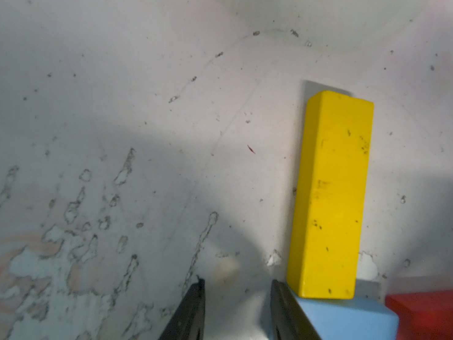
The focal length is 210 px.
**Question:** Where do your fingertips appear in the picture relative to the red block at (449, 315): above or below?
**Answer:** above

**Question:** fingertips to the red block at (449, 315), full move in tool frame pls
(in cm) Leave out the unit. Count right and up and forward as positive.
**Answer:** [10.4, -2.0, -0.3]

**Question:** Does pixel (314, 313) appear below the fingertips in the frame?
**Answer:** yes

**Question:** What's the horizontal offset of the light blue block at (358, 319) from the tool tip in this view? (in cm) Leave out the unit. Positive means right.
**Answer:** 5.6

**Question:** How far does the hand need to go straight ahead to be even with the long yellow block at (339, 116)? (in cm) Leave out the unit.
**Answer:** 3.3

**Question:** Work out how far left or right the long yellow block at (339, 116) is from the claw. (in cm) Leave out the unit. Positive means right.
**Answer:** 4.6

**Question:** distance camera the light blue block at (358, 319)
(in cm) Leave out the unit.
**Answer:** 9.7

